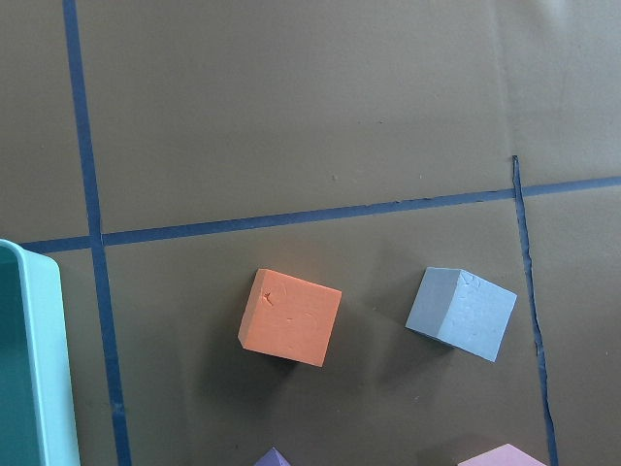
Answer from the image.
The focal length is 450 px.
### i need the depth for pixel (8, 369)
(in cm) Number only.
34.0

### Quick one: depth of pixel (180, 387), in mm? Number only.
373

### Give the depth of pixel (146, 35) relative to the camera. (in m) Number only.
0.379

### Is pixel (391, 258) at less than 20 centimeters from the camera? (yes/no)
no

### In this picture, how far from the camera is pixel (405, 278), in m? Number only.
0.428

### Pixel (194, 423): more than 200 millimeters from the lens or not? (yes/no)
yes

